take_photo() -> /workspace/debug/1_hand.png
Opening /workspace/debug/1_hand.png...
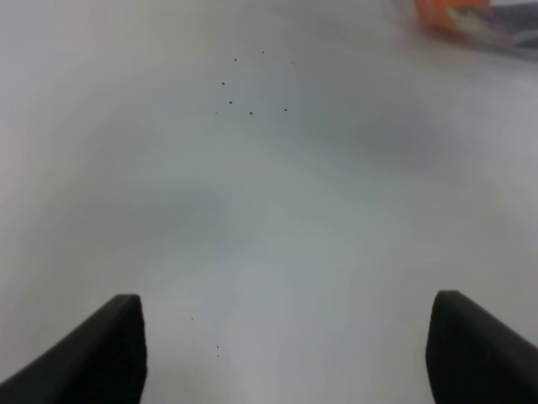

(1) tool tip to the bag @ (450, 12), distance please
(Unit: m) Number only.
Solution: 0.363
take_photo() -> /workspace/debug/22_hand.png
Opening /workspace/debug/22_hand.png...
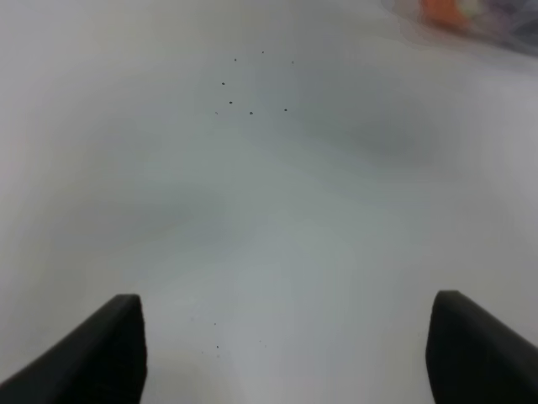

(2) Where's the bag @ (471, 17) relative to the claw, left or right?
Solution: right
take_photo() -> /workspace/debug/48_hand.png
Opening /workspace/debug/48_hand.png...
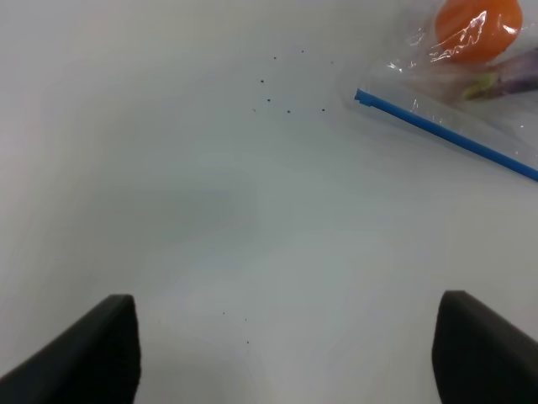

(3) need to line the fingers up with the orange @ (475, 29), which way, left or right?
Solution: right
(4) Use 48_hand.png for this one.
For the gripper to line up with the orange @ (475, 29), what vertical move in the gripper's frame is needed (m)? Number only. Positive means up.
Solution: +0.047
